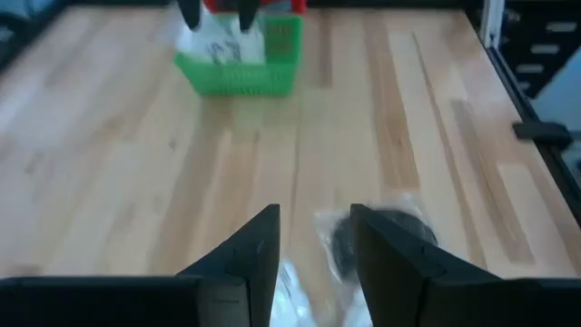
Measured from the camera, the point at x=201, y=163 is 33 centimetres away.
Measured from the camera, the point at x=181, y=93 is 40 centimetres away.
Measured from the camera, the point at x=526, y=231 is 28 centimetres away.
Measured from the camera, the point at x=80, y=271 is 26 centimetres away.
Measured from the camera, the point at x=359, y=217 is 9 centimetres away.
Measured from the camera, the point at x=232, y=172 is 32 centimetres away.
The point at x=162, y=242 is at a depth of 28 centimetres.
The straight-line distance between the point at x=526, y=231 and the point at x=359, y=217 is 28 centimetres.
